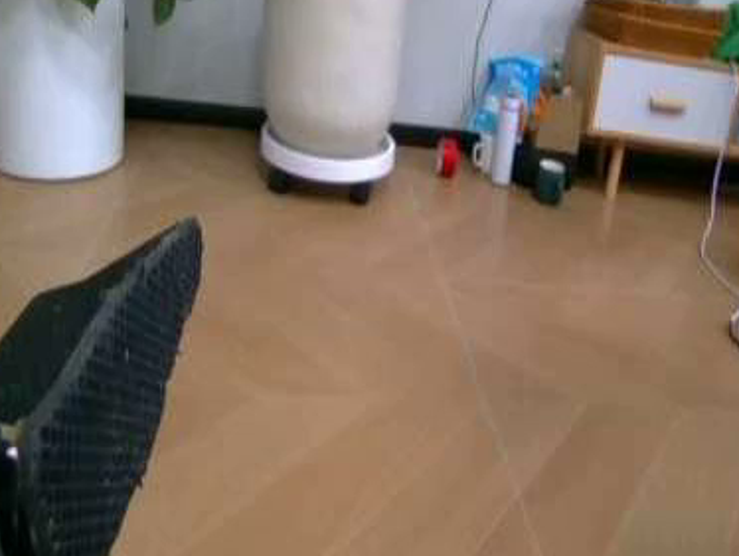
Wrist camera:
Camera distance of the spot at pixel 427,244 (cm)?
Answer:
167.8cm
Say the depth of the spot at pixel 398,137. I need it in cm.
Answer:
227.3cm
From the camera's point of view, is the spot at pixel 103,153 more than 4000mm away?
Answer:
no
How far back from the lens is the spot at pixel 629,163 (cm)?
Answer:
238.8cm
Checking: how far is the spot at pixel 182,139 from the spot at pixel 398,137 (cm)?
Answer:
72.8cm
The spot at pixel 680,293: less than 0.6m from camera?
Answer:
no
